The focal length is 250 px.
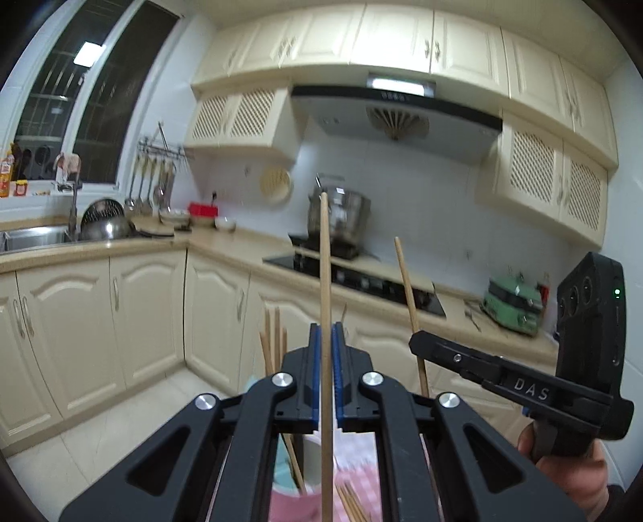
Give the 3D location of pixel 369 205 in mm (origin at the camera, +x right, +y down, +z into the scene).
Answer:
(209, -290, 1093)

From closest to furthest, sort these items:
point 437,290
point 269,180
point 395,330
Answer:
point 395,330
point 437,290
point 269,180

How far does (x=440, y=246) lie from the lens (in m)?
1.234

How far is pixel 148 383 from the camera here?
0.953m

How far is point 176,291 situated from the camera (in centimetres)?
107.2

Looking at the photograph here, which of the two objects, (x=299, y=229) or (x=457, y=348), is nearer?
(x=457, y=348)

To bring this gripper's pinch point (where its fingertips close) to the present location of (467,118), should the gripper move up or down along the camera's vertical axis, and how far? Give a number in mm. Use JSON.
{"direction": "up", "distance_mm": 588}

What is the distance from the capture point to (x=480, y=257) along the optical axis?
116.2 centimetres

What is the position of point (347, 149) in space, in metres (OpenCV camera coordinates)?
(0.136, -0.695, 1.327)

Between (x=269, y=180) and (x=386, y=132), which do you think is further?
(x=269, y=180)

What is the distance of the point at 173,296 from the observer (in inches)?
41.57

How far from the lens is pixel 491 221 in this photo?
3.652ft

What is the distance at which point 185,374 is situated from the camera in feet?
3.919

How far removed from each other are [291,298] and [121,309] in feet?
2.418

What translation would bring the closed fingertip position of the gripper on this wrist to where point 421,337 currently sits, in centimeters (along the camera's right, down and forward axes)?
(6.5, 1.1, 2.2)

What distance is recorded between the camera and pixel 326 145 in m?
1.363

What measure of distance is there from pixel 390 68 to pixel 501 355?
4.089 feet

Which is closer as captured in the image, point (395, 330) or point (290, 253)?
point (395, 330)

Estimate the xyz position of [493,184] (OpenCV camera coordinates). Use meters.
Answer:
(0.723, -0.362, 0.829)

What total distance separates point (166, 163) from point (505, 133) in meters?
1.918

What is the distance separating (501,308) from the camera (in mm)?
817

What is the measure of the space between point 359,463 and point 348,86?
1144 mm

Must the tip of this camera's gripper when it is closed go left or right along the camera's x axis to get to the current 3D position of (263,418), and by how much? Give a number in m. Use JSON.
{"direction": "left", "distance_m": 0.017}

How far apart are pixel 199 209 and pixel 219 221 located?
0.563ft

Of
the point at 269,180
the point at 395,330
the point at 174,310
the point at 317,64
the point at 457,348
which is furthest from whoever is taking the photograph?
the point at 269,180

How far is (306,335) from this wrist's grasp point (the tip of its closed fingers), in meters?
0.818

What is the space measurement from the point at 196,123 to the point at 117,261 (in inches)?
44.06
